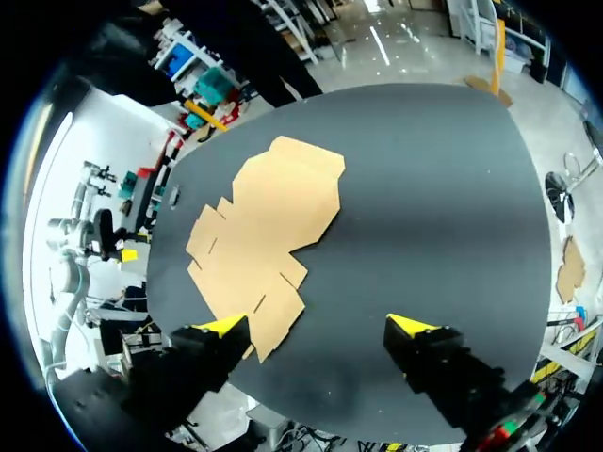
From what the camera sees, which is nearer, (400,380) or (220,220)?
(400,380)

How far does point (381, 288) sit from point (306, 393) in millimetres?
214

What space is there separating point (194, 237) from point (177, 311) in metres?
0.233

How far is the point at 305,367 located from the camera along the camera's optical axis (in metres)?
0.269

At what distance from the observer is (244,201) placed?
1.297 feet

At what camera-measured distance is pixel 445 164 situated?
24.1 centimetres

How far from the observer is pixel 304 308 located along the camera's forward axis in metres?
0.291

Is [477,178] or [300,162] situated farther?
[300,162]

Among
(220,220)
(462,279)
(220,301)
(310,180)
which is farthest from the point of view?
(220,220)

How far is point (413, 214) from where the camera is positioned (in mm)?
252

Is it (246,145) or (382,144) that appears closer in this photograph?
(382,144)

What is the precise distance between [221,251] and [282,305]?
19.2 cm

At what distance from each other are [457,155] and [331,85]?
1.825m

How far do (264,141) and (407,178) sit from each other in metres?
0.339

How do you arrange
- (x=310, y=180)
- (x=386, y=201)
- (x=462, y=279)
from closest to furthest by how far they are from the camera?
1. (x=462, y=279)
2. (x=386, y=201)
3. (x=310, y=180)

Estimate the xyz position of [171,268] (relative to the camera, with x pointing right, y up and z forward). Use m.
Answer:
(-0.455, -0.086, 0.503)

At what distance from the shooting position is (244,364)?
31.6 cm

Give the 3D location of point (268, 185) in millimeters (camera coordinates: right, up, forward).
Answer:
(-92, 113, 374)

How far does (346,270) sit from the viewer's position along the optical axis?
277mm

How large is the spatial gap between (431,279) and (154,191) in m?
3.267

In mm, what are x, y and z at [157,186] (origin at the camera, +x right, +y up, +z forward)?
(-2373, 826, 2190)

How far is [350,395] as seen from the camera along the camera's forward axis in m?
0.229

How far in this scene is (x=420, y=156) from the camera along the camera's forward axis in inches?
10.26
